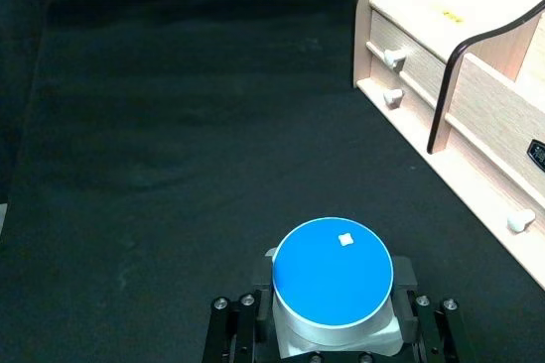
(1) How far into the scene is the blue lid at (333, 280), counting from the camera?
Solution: 14.3 cm.
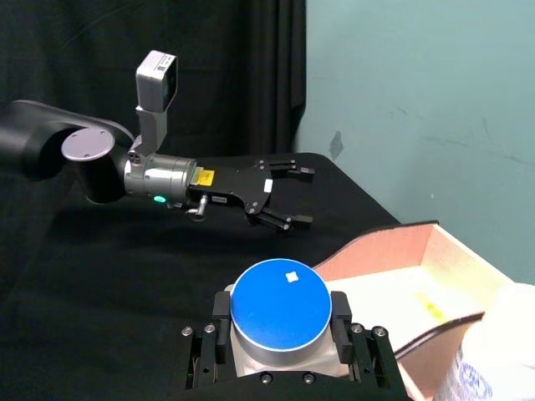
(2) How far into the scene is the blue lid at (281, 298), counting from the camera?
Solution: 14.8 cm.
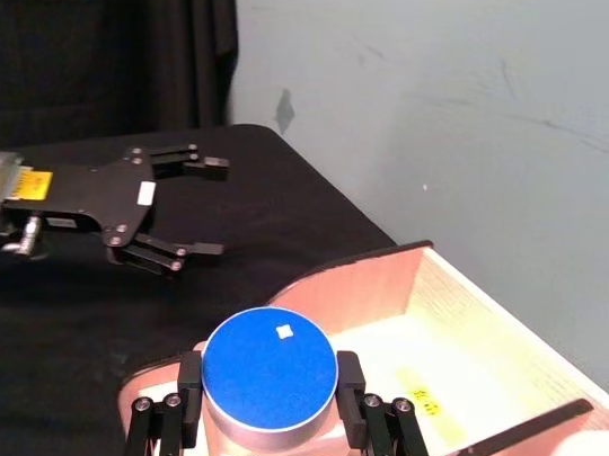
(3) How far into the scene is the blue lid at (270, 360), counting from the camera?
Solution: 14.8 cm.
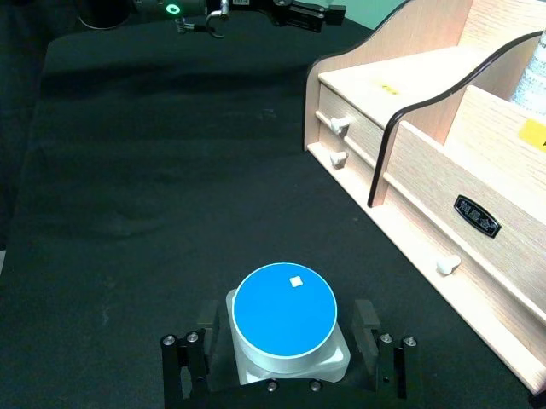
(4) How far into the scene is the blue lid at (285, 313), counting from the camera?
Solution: 15.5 cm.
